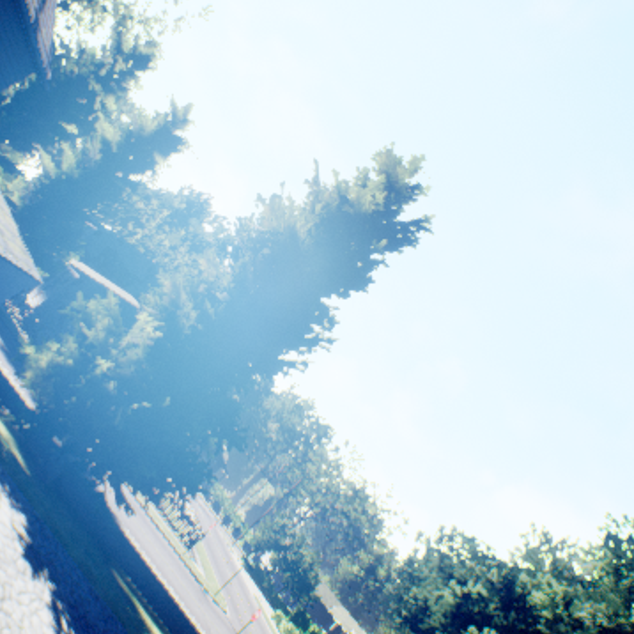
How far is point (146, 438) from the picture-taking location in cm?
1614

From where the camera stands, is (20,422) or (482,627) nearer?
(20,422)

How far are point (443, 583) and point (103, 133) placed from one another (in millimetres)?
36014

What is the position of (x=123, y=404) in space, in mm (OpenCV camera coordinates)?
(-5403, 2294, 15704)

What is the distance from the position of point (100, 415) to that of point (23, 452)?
318 centimetres

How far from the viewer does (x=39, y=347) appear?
51.2ft

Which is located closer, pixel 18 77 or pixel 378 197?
pixel 18 77

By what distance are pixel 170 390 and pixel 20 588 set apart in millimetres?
6352

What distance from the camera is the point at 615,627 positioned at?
120 ft

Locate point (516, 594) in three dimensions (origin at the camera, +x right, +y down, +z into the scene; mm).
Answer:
(11620, 16038, 38026)

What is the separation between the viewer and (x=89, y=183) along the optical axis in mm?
30831

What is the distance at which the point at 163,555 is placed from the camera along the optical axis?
89.0 feet

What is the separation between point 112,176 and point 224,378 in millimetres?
20695

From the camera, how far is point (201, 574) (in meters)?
32.8

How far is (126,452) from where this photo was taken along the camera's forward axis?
54.5 feet

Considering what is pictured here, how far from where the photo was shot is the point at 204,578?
1306 inches

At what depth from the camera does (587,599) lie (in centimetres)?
3794

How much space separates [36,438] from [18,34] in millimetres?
12022

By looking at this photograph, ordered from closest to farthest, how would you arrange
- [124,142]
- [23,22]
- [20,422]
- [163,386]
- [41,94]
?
[23,22] < [20,422] < [163,386] < [124,142] < [41,94]

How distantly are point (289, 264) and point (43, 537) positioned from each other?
33.7 feet

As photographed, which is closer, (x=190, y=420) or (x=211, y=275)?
(x=190, y=420)

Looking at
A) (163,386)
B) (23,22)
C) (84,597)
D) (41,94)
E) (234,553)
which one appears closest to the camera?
(23,22)

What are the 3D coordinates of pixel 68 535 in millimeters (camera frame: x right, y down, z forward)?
(-6907, 5852, 16039)
